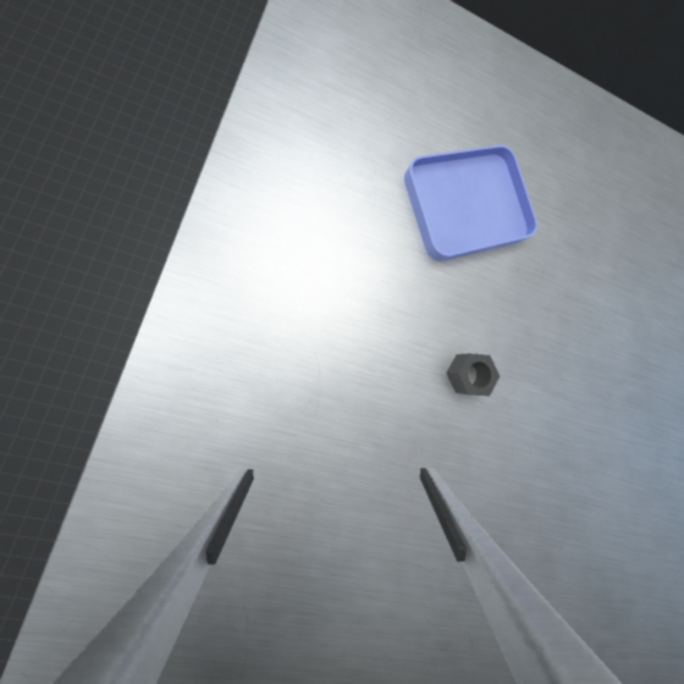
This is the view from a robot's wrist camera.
shift to point the fingers at the tray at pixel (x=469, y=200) ... 14 centimetres to the right; 17 centimetres up
shift to point the fingers at the spot at pixel (x=425, y=272) ... 9 centimetres to the right; 9 centimetres up
shift to point the fingers at the spot at pixel (x=503, y=204) ... 18 centimetres to the right; 17 centimetres up
shift to point the fingers at the spot at pixel (x=400, y=247) ... 6 centimetres to the right; 12 centimetres up
